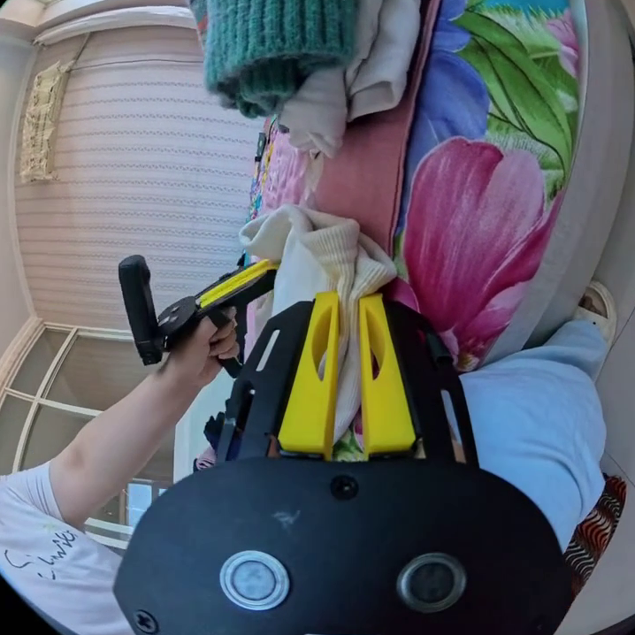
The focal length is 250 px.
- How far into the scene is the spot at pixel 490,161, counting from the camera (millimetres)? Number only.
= 84
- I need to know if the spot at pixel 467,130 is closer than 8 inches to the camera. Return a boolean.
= true
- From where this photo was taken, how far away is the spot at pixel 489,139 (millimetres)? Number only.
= 80
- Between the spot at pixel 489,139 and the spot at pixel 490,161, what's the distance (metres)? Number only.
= 0.01
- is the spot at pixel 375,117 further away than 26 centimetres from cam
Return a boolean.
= false
